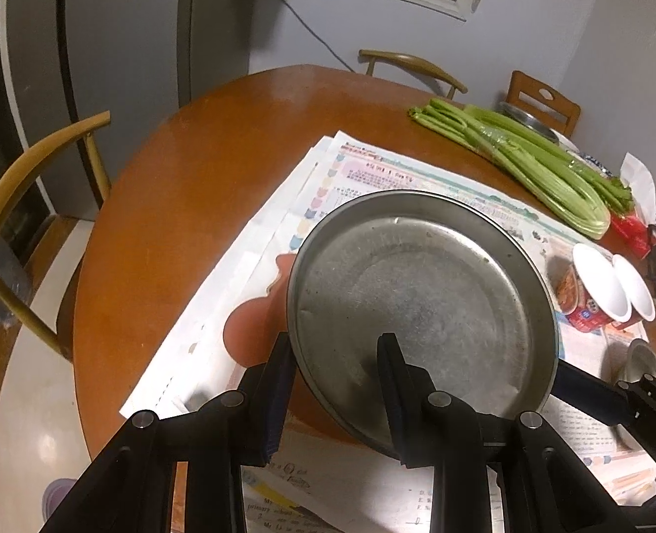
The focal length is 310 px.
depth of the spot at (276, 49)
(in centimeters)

112.2 centimeters

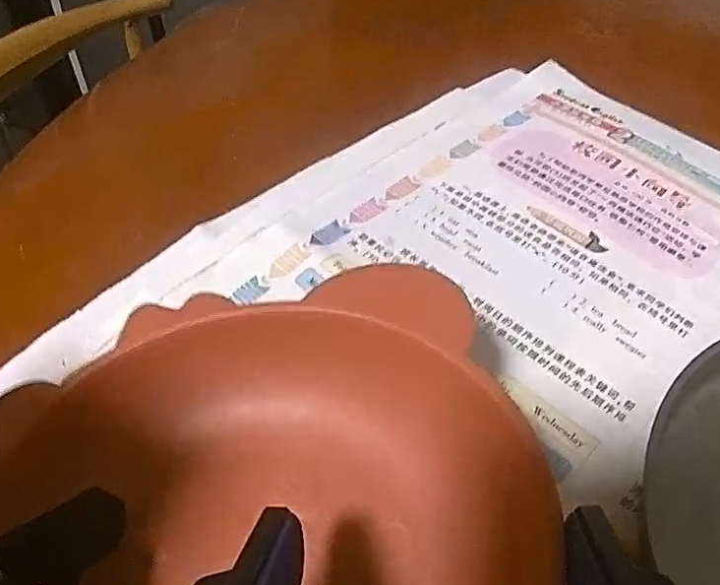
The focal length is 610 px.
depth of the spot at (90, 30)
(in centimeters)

61.4 centimeters

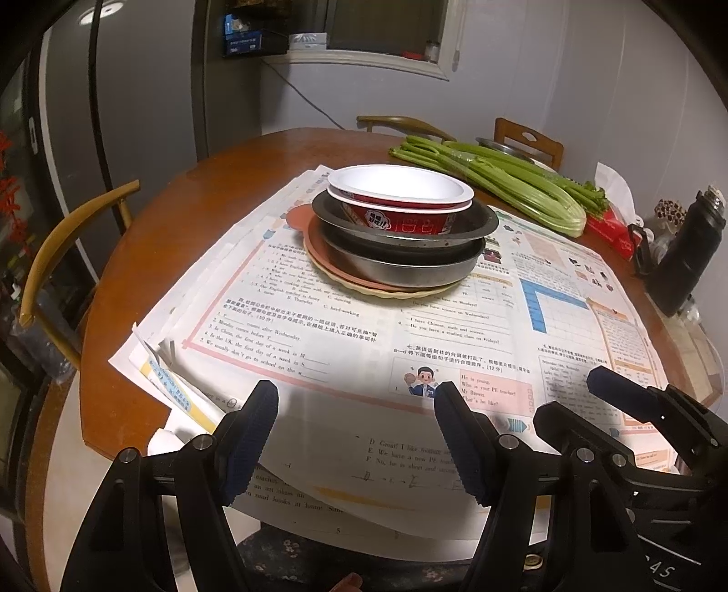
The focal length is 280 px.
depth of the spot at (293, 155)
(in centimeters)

46.2 centimeters

